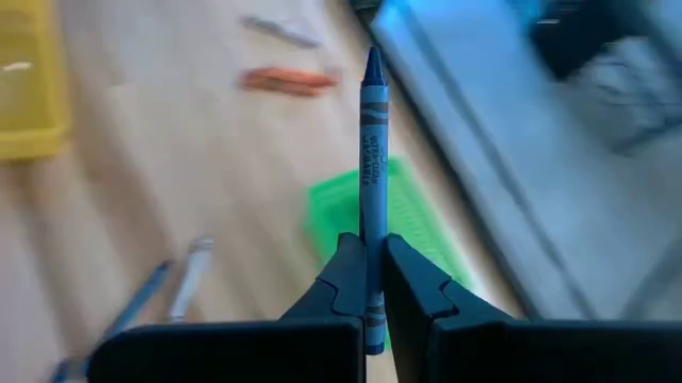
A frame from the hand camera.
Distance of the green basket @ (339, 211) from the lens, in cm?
36.1

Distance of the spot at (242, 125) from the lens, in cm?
35.8

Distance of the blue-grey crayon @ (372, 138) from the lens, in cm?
9.8

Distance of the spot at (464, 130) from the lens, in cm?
187.7

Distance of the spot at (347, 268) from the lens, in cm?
8.0

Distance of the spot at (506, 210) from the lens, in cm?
177.9

